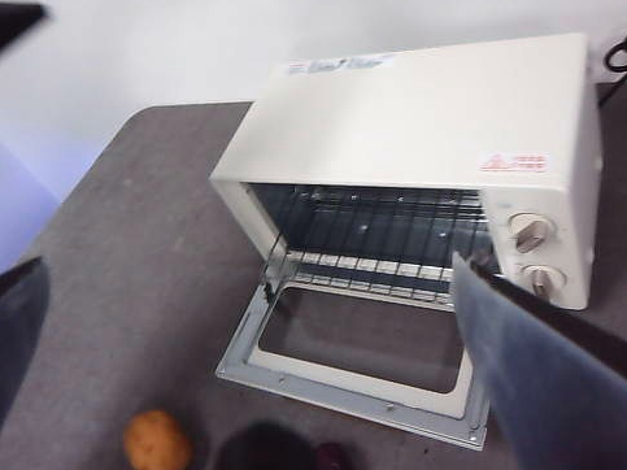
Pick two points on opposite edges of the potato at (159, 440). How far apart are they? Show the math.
True size ≈ 7.2 cm
Edge pixels: (123, 440), (190, 440)
Size in pixels = 190 - 123 = 67 px
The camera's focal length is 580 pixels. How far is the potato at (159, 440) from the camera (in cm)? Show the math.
Distance = focal length * true size / size in pixels = 580 * 7.2 / 67 = 62.3 cm
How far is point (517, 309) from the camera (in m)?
0.106
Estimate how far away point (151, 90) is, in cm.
121.7
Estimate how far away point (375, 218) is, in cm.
72.1
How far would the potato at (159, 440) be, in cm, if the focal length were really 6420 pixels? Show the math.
Distance = focal length * true size / size in pixels = 6420 * 7.2 / 67 = 689.9 cm
